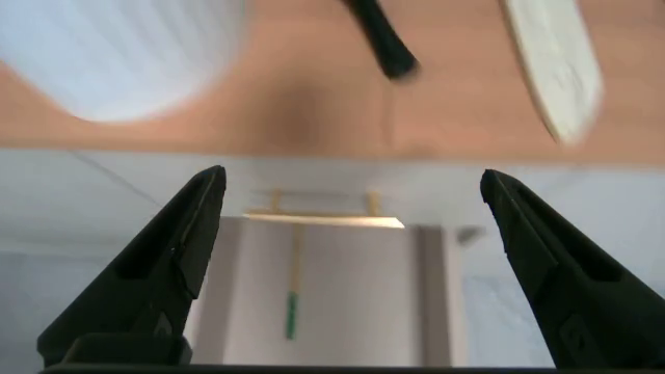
Relative to the camera, pixel (507, 33) sits at a depth of 0.231 metres.
Pixel (379, 49) lies at roughly 0.226 metres from the camera.
From the viewpoint of this photo, pixel (583, 148) is 0.199 metres away.
